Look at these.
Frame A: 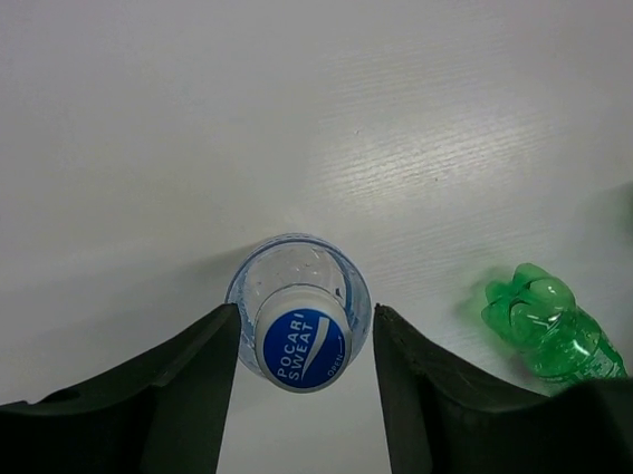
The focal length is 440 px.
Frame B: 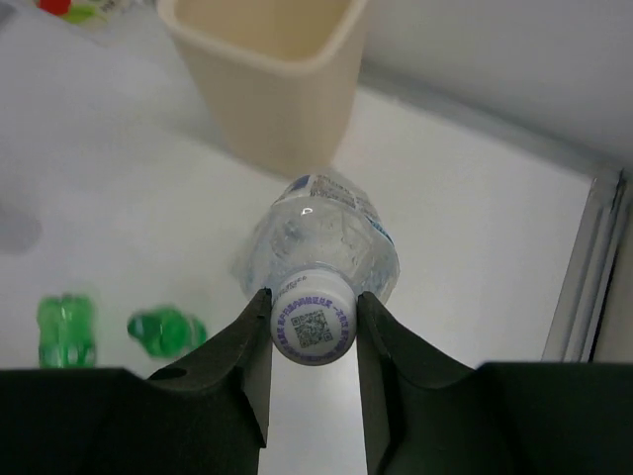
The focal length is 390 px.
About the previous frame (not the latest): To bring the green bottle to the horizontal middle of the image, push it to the left.
